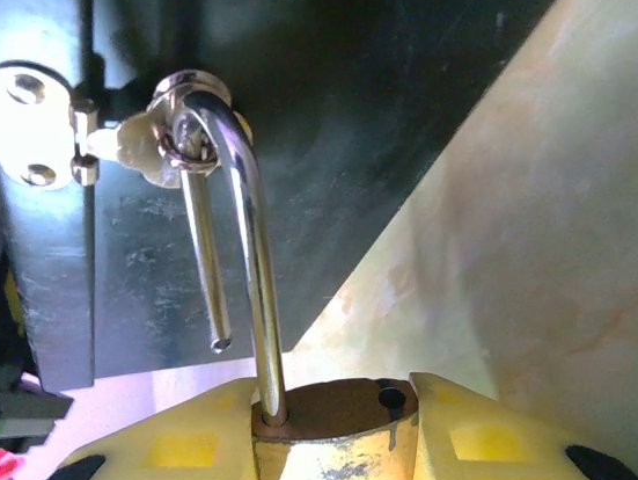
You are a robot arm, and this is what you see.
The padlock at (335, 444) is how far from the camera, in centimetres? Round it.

Approximately 7 cm.

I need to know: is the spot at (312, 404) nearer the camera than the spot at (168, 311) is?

Yes.

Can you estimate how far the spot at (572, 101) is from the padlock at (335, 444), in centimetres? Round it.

Just about 7 cm.

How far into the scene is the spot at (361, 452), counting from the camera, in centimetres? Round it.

Depth: 7 cm.

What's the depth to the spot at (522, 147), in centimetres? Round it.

8 cm or so.

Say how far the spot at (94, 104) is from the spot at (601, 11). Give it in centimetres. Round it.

Just about 8 cm.

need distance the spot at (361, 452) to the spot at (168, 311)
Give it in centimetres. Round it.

About 8 cm, straight-line.

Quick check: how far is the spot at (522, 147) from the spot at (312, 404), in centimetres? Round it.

Straight line: 6 cm.

